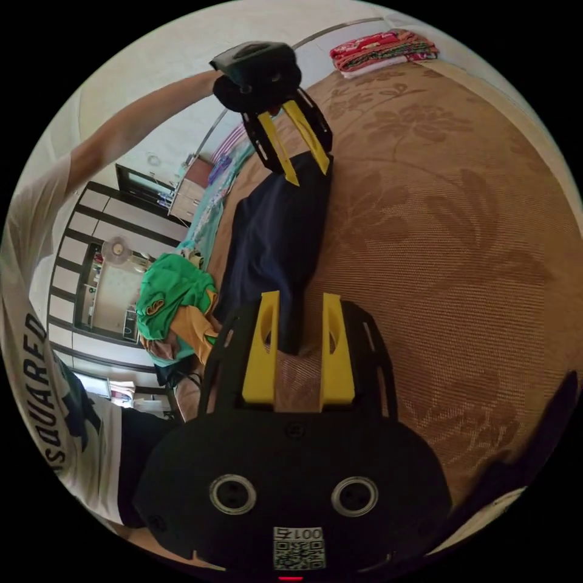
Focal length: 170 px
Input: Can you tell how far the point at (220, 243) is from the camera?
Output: approximately 62.4 cm
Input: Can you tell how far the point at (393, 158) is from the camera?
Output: approximately 18.9 cm
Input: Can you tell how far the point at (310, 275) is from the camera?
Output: approximately 24.8 cm
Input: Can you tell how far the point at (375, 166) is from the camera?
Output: approximately 21.2 cm
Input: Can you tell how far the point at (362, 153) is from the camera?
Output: approximately 23.5 cm
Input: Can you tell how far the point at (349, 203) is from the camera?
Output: approximately 23.3 cm
